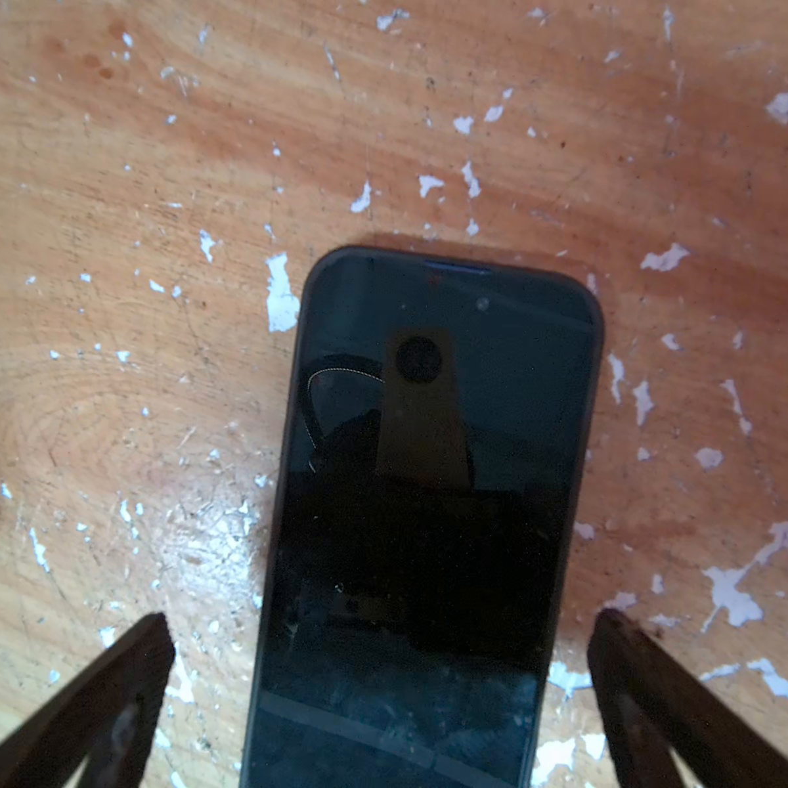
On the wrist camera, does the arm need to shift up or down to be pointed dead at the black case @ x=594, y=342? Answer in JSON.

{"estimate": "up"}

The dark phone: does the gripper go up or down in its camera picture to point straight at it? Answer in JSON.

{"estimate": "up"}

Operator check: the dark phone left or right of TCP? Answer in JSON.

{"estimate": "right"}

